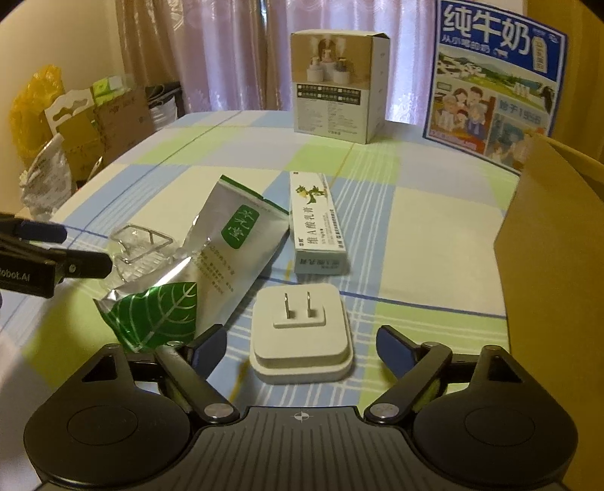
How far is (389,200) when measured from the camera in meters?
0.301

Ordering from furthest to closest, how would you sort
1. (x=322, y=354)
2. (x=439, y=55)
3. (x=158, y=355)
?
1. (x=439, y=55)
2. (x=322, y=354)
3. (x=158, y=355)

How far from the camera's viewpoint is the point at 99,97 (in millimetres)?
940

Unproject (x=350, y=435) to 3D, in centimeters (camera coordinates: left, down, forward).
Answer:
(-1.0, 3.5, 5.0)

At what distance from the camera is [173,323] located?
0.165 meters

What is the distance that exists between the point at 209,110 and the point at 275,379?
5.169 feet

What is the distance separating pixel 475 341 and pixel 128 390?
21.1 cm

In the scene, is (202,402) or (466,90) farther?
(466,90)

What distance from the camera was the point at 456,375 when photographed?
0.083 m

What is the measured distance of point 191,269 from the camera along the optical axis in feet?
0.573

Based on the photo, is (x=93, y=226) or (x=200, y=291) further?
(x=93, y=226)

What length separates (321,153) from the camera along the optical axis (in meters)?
0.389

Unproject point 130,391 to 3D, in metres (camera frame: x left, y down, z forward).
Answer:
(0.043, 0.033, 0.057)

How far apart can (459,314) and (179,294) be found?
0.666 ft

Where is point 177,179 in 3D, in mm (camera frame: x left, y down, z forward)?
(171, -115, 359)

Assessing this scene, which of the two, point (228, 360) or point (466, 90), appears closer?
point (228, 360)

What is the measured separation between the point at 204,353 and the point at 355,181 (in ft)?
0.929

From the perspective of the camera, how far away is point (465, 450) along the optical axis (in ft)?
0.129

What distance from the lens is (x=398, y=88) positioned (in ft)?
3.536

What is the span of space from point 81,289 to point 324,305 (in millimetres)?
240

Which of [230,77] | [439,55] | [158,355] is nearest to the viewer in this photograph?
[158,355]

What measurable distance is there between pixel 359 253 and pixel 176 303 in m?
0.155

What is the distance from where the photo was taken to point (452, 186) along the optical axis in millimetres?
324
